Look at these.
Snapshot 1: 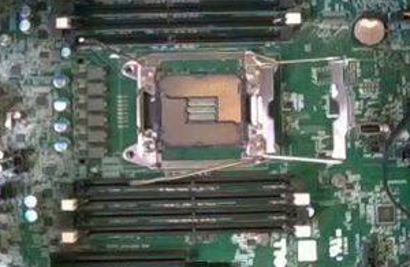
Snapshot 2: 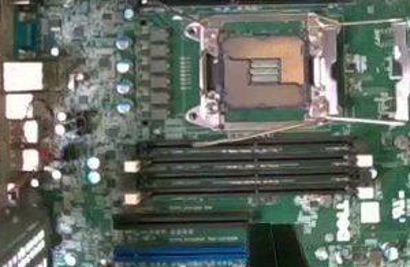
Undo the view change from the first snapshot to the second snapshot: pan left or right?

right

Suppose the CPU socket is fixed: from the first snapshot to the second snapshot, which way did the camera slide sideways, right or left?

left

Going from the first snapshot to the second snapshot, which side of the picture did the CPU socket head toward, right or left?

right

